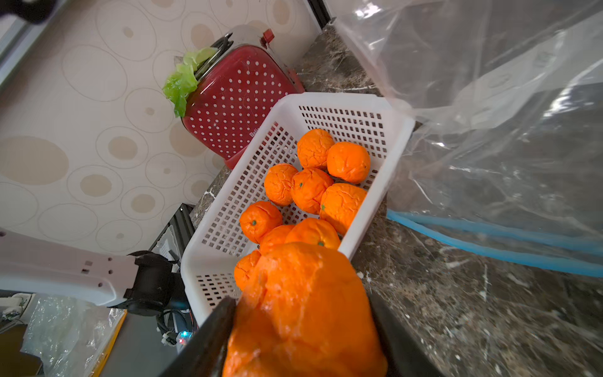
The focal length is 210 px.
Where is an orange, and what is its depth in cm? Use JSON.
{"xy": [348, 160], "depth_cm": 30.7}
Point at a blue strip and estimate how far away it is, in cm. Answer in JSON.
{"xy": [526, 258], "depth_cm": 20.1}
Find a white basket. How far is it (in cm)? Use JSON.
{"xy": [359, 118], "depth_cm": 30.3}
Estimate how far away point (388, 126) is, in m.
0.27
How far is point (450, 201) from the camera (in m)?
0.27
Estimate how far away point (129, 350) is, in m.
0.51
